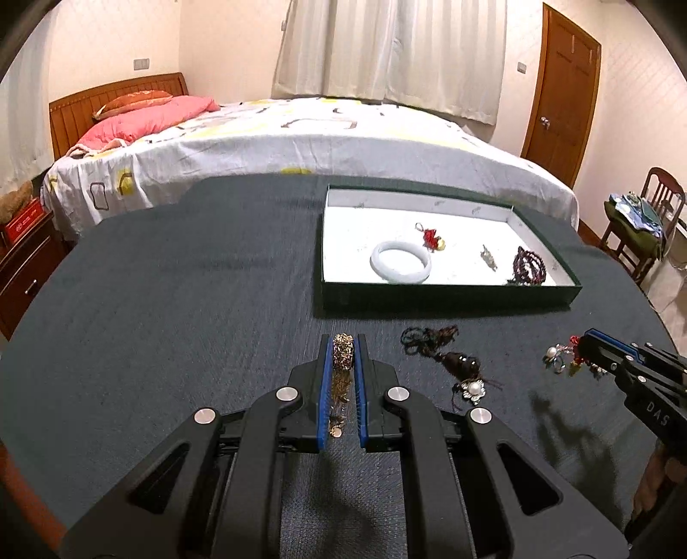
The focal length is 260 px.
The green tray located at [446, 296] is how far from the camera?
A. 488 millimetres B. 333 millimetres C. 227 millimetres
C
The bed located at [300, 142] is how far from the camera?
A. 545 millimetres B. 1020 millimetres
A
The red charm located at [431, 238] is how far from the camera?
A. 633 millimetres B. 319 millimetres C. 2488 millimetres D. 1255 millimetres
B
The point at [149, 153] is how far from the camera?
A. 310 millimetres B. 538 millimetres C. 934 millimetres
B
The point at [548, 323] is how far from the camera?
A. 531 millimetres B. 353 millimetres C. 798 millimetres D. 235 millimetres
D
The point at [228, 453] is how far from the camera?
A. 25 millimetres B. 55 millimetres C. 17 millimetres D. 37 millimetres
B
